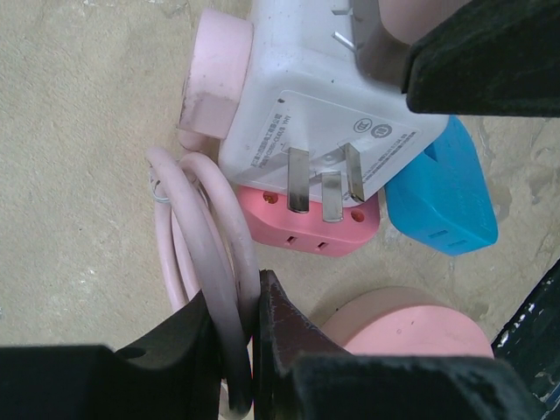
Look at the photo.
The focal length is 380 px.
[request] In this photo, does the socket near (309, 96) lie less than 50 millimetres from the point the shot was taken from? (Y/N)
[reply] N
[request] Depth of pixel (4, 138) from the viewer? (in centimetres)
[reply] 15.3
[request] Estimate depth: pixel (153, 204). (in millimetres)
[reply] 172
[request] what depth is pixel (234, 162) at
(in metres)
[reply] 0.119
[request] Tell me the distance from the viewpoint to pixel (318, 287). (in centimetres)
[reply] 20.1
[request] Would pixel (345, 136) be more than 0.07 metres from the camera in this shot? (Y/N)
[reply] Y
